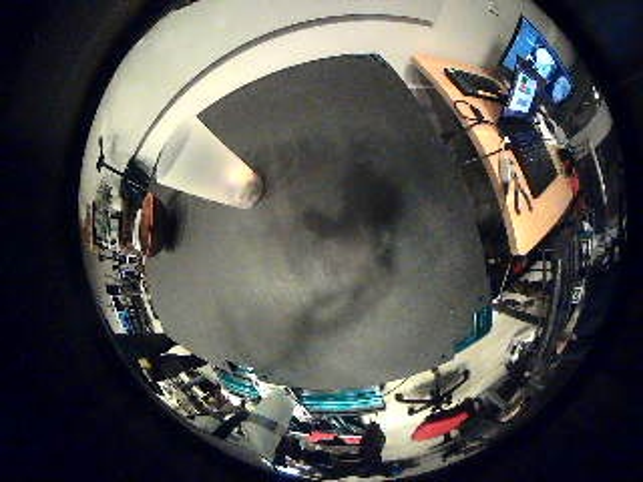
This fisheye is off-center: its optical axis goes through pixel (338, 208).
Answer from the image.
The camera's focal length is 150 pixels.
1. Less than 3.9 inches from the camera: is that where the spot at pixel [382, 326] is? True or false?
False
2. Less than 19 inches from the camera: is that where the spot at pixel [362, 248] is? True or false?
True
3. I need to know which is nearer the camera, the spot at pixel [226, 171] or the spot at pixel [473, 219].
spot at pixel [226, 171]
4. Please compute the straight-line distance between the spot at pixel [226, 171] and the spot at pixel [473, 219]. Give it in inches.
16.3
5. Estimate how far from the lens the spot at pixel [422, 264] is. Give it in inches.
8.7
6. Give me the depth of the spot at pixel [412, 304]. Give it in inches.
8.0
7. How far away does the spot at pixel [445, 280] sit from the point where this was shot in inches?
8.2
